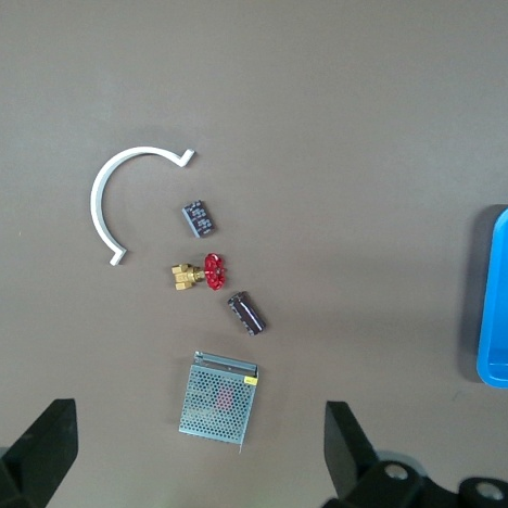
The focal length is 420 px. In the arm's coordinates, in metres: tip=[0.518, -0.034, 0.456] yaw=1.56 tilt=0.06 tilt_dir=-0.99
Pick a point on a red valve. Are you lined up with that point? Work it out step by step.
Red valve: pixel (215, 270)
Going straight down, the gripper lands at: (235, 269)
Error right in the image ≈ -0.027 m
Error up in the image ≈ 0.004 m
Image right, in the arm's axes = (cos(yaw), sin(yaw)) = (cos(1.56), sin(1.56)) = (0.011, 1.000)
Image up, in the arm's axes = (-sin(yaw), cos(yaw)) = (-1.000, 0.011)
Move = error right * image right + error up * image up = -0.027 * (0.011, 1.000) + 0.004 * (-1.000, 0.011) = (-0.004, -0.027) m
Goal = tip + move = (0.518, -0.034) + (-0.004, -0.027) = (0.514, -0.061) m
Length of the move = sqrt((-0.004)^2 + (-0.027)^2) = 0.027 m
Lined up (within 0.02 m)? 0.027 >= 0.02, so no
